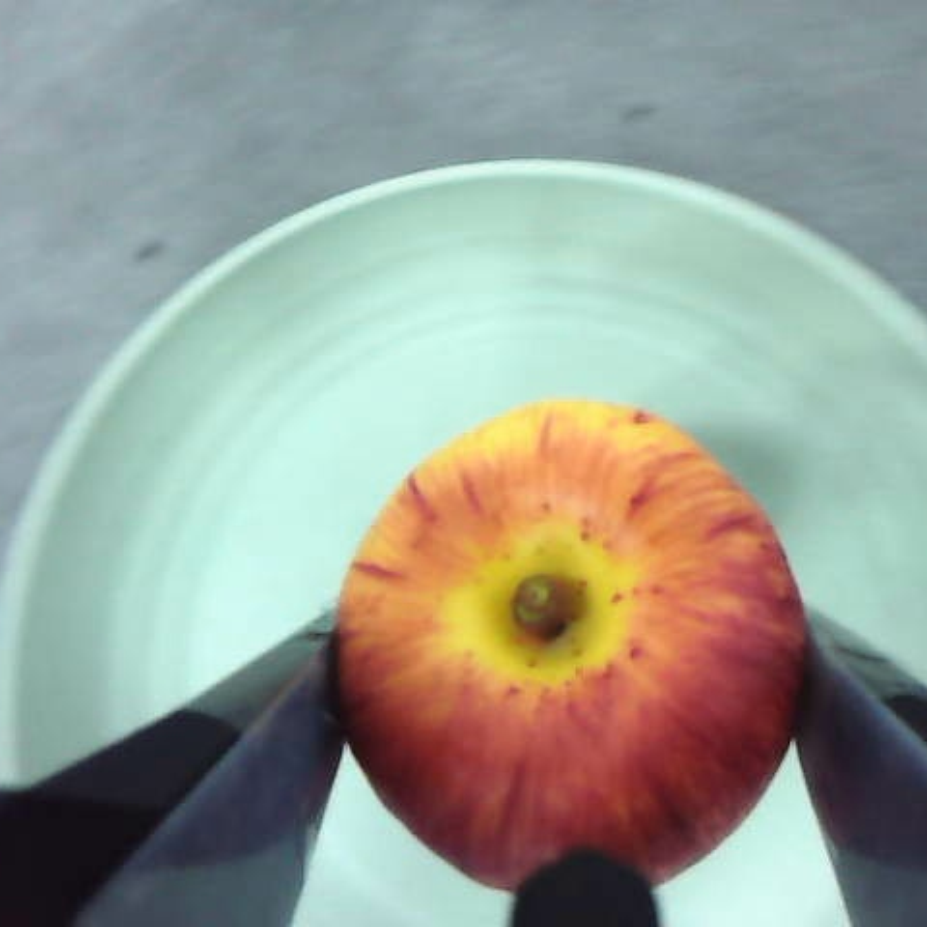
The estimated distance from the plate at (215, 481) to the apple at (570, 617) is 11.8 centimeters.
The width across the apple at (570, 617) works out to 6.0 centimeters.
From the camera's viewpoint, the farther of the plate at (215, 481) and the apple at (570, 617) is the plate.
